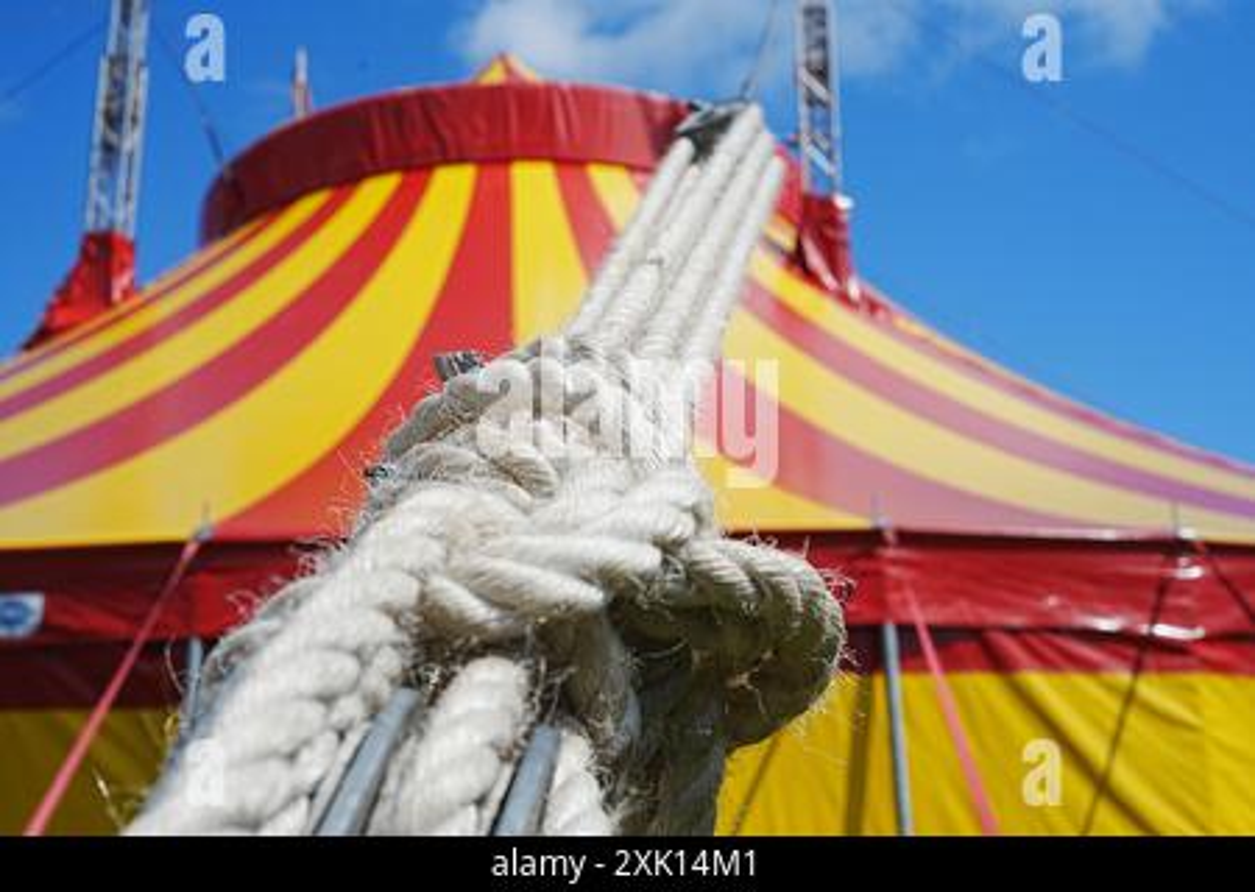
What is the depth value of the knotted rope at (539,575)? A rough figure will do. Write numbers in words. One thousand seventy-four millimetres.
Do you know how wide the knotted rope at (539,575) is? A rough figure will do. Write numbers in words. Two hundred fifty-five millimetres.
